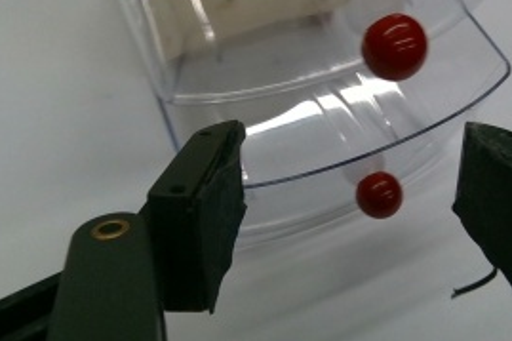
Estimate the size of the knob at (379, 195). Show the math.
True size: about 1.7 cm
Opposite edges: (379, 172), (379, 218)
Size in pixels = 218 - 172 = 46 px
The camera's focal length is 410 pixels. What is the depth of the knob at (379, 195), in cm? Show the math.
Depth = focal length * true size / size in pixels = 410 * 1.7 / 46 = 15.2 cm
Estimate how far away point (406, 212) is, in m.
0.185
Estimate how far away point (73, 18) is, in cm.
26.4
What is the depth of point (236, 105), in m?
0.221
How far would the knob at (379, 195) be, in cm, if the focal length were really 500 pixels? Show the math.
Depth = focal length * true size / size in pixels = 500 * 1.7 / 46 = 18.5 cm
